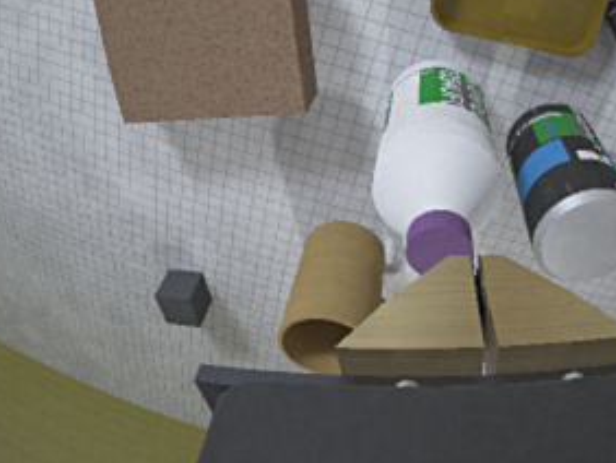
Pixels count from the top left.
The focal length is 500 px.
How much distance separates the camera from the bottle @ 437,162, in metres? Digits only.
0.225
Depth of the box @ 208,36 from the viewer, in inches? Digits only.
11.8
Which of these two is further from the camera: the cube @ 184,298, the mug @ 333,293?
cube
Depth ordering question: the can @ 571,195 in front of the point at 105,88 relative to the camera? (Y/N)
Y
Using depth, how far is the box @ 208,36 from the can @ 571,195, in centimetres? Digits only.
23.7
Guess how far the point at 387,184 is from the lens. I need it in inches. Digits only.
9.5
